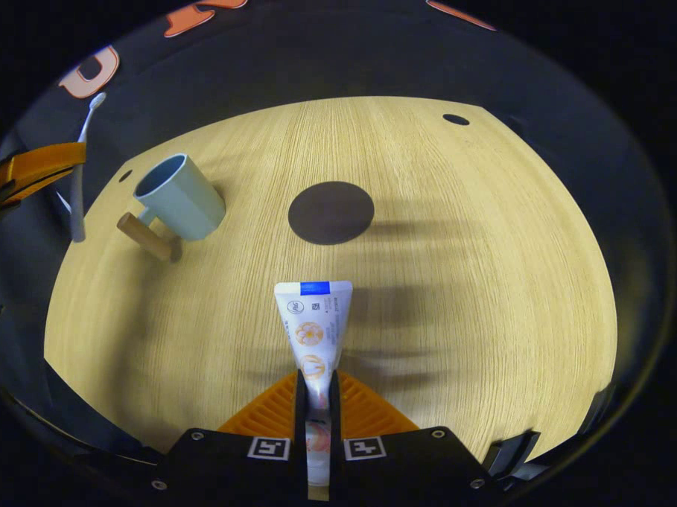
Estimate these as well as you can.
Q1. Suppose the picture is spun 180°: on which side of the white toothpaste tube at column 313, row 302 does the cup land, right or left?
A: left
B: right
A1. B

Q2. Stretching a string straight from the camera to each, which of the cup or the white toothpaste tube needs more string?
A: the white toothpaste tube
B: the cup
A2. B

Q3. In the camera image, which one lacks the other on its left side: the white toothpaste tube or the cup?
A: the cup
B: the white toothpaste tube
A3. A

